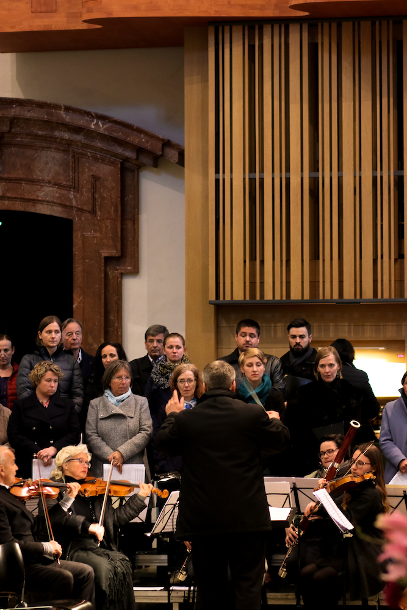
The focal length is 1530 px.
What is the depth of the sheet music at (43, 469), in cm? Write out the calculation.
Edges: (32, 466), (55, 466)
Actual size: about 16.7 cm
Size in the image = 55 - 32 = 23 px
Depth = focal length * actual size / size in the image = 1530 * 16.7 / 23 = 1110.9 cm
